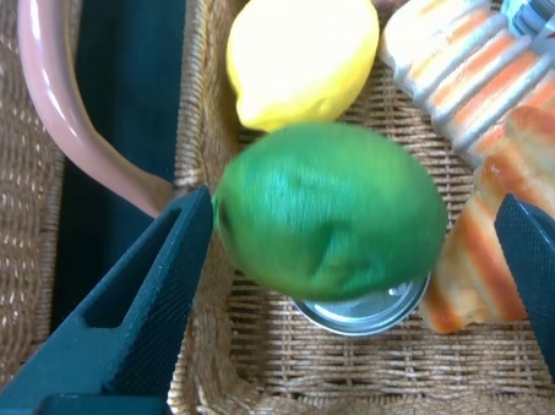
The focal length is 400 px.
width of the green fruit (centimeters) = 7
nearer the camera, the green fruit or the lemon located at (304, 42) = green fruit
